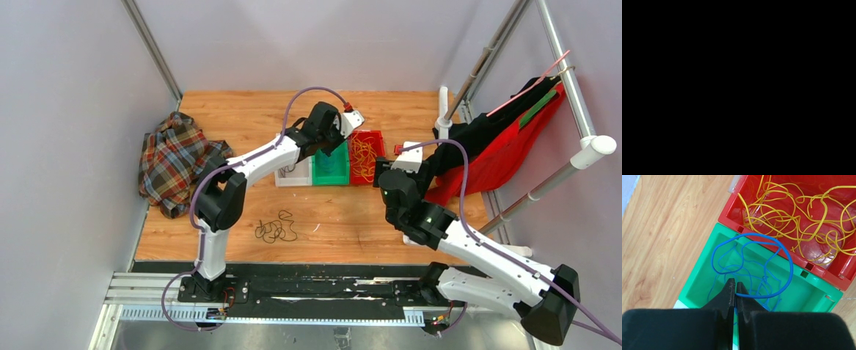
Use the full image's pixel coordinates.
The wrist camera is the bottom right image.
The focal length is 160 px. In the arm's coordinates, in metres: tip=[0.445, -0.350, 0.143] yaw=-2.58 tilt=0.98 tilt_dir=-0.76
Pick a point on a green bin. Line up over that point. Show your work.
Green bin: pixel (696, 274)
Where the gripper would land: (761, 280)
Offset right in the picture ≈ -0.073 m
Offset up in the picture ≈ 0.008 m
Picture right, in the arm's axes = (cos(yaw), sin(yaw)) = (cos(-2.58), sin(-2.58)) = (-0.846, -0.533)
Picture up, in the arm's axes = (-sin(yaw), cos(yaw)) = (0.533, -0.846)
Move = offset right × picture right + offset up × picture up = -0.073 × (-0.846, -0.533) + 0.008 × (0.533, -0.846) = (0.066, 0.032) m
Goal = tip + move = (0.445, -0.350) + (0.066, 0.032) = (0.511, -0.318) m
Length of the move = √(0.066² + 0.032²) = 0.073 m
Lined up to begin with (within 0.02 m)? 0.073 ≥ 0.02, so no
